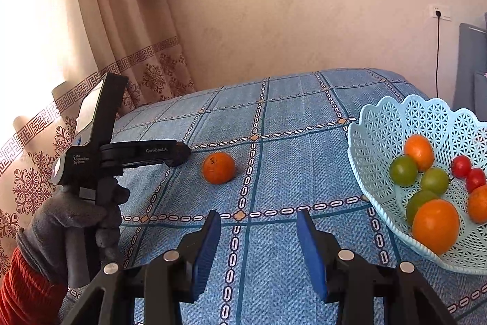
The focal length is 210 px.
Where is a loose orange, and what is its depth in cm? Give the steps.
Location: (218, 167)
Opposite edges: (201, 172), (235, 164)
Size in the image = sqrt((235 - 201)^2 + (172 - 164)^2) = 35 px
True size ≈ 4.1 cm
Distance from the camera = focal length * true size / size in the image = 210 * 4.1 / 35 = 24.6 cm
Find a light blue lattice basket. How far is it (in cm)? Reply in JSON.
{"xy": [381, 126], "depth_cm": 19.9}
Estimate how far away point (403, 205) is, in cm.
15.8
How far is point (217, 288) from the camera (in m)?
0.152
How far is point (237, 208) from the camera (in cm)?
21.6
